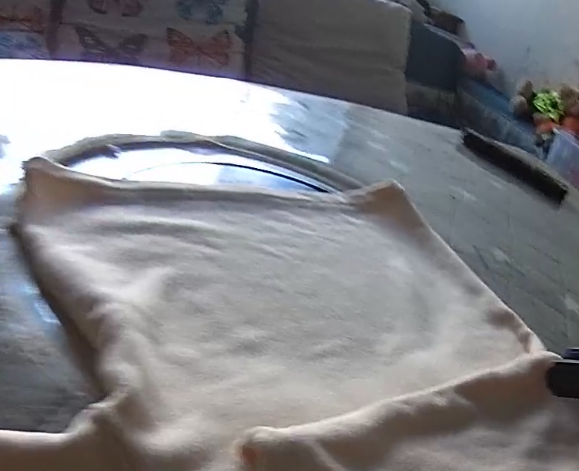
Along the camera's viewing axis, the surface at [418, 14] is 87in out.
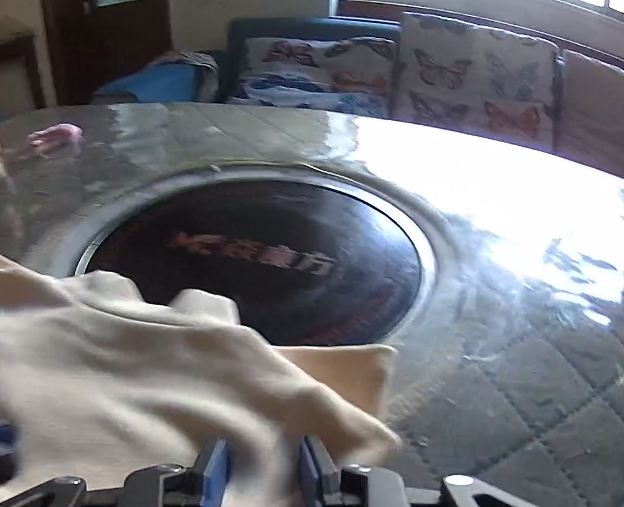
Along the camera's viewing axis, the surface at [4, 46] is 82in out.
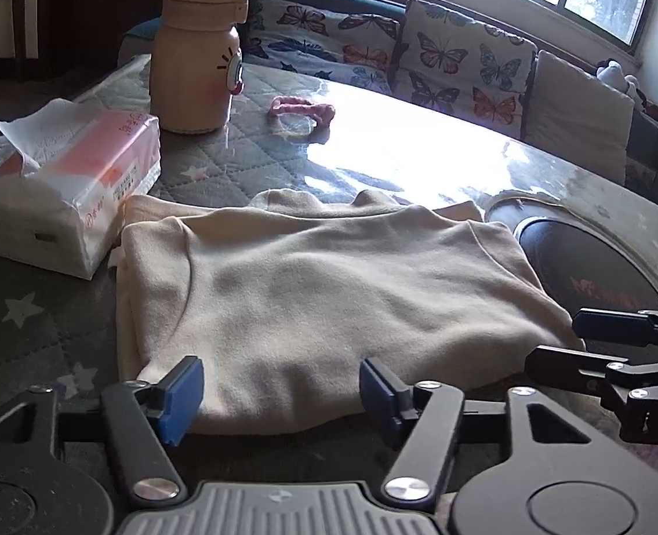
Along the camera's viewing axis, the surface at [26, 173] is 7in out.
